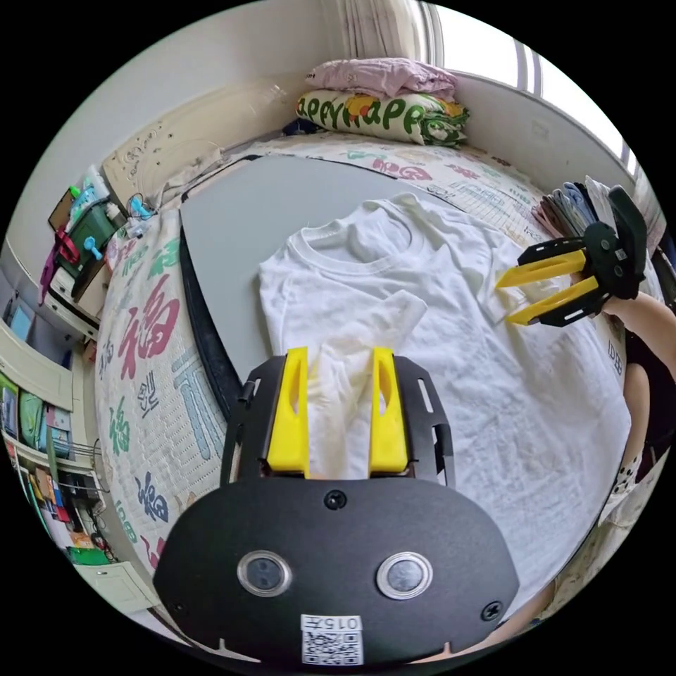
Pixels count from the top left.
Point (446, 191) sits 34 cm from the camera.
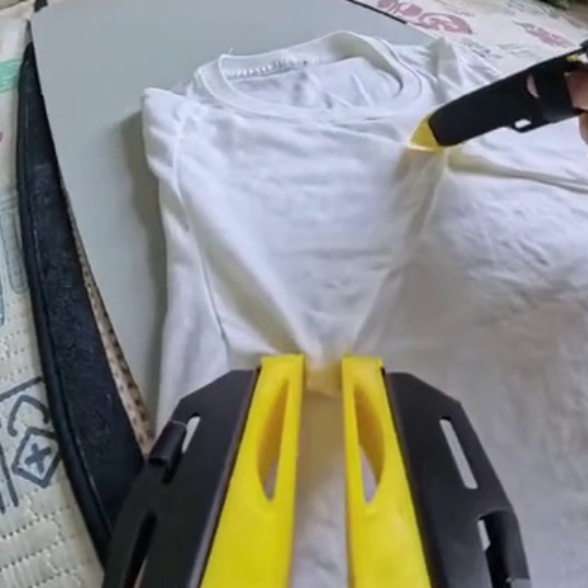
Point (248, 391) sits 10 cm from the camera.
